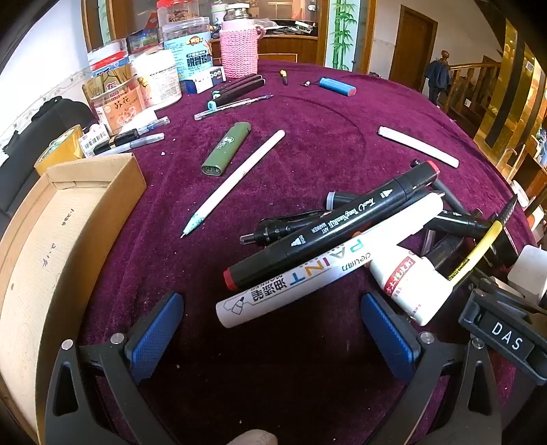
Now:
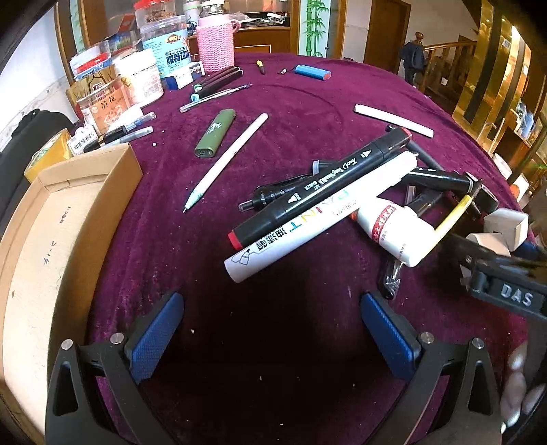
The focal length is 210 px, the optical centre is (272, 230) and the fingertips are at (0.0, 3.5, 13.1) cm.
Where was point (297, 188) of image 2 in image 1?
[304, 229]
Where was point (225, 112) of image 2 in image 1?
[239, 126]
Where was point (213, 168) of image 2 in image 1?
[218, 189]
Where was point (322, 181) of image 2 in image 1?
[332, 224]
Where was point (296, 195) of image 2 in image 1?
[301, 239]
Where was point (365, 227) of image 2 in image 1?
[378, 278]
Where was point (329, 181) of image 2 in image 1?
[340, 224]
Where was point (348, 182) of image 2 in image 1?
[363, 227]
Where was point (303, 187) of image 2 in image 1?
[310, 230]
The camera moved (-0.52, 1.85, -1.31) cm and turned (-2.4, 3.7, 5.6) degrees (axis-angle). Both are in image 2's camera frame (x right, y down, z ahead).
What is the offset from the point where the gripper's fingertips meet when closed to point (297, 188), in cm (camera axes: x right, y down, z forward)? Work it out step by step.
In image 1: (304, 229)
Lens distortion: small
With the camera's turn undone = (304, 229) rotated by (2.4, -3.7, -5.6) degrees = (290, 218)
Shift in y = 218 - 188 = 30 px
Pixels from centre = 218 - 230 = -12 px
Depth = (focal length * move down - pixels from centre * move ahead) / shift = (210 * 1.85 - (-12) * (-1.31)) / 30 = (388.5 - 15.72) / 30 = 372.78 / 30 = 12.4 cm
Right of the camera = (x - centre x) * depth / focal length = (297 - 272) * 12.4 / 210 = 1.5 cm
Down from the camera = (y - centre y) * depth / focal length = (188 - 230) * 12.4 / 210 = -2.5 cm
From the fingertips = (right, down, depth) - fingertips = (1.5, -2.5, 12.4) - (0.0, 3.5, 13.1) = (1.5, -6.0, -0.7) cm
Would closing now pinch that exact spot? no
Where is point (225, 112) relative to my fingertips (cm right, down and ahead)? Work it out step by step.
In image 1: (239, 126)
Lens distortion: too large to triangulate
Depth: about 20.4 cm
Right of the camera: about -5.2 cm
Down from the camera: about -13.1 cm
From the fingertips = (right, down, depth) - fingertips = (-5.2, -13.1, 20.4) - (0.0, 3.5, 13.1) = (-5.2, -16.6, 7.3) cm
Would closing now pinch that exact spot? no
